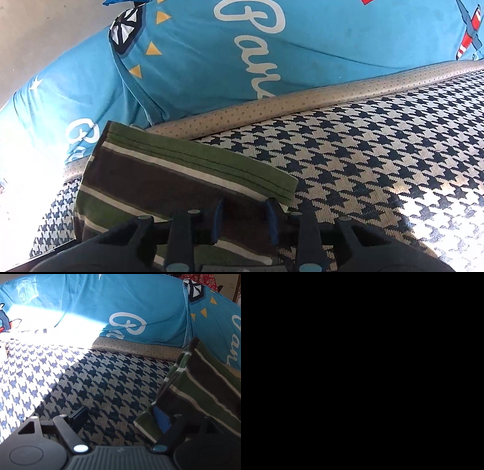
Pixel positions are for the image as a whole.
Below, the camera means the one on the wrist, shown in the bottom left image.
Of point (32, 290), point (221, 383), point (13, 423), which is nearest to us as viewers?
point (13, 423)

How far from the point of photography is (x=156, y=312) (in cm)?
24.8

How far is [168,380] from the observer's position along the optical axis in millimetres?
162

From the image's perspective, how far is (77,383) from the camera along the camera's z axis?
0.192 metres

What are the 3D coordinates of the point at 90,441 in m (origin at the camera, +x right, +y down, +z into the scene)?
(-0.034, 0.078, 0.135)

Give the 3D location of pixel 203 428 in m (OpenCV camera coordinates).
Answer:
(0.056, 0.037, 0.072)

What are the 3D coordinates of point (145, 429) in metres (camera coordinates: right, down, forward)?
(0.024, 0.056, 0.122)

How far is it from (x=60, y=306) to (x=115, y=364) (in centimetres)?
18.8

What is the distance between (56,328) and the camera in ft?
0.904

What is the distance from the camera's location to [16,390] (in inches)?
6.43

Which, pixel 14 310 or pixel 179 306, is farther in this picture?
pixel 14 310

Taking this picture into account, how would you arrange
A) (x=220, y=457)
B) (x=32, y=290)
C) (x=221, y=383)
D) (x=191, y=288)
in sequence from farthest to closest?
(x=32, y=290), (x=191, y=288), (x=221, y=383), (x=220, y=457)

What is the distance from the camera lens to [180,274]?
31.80 inches

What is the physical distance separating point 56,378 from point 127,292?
21.1cm

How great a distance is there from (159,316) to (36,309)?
29.5 centimetres

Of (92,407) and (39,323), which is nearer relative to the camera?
(92,407)

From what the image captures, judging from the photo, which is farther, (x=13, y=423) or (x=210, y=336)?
(x=210, y=336)

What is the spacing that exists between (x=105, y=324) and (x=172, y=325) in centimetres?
14.1

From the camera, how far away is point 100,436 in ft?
0.462

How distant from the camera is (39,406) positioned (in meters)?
0.155

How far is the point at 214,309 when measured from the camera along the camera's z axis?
22.3 centimetres

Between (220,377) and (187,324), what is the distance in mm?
129

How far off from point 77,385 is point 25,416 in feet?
0.295
